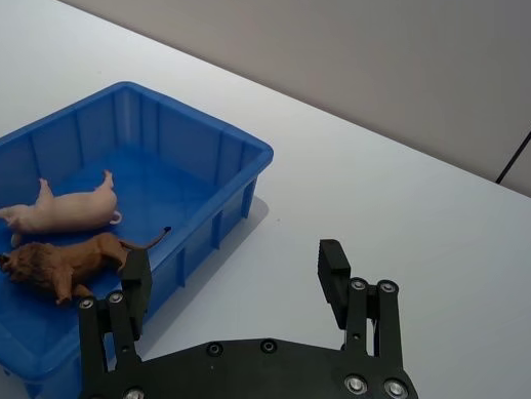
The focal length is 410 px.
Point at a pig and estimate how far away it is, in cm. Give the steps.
Location: (79, 211)
Edges: (2, 218), (114, 193)
Size in pixels = sqrt((114 - 2)^2 + (218 - 193)^2) = 115 px
Real size ≈ 8.6 cm
Distance = focal length * real size / size in pixels = 410 * 8.6 / 115 = 30.7 cm
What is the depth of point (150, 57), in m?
0.616
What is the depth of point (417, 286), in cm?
33.3
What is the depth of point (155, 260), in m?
0.244
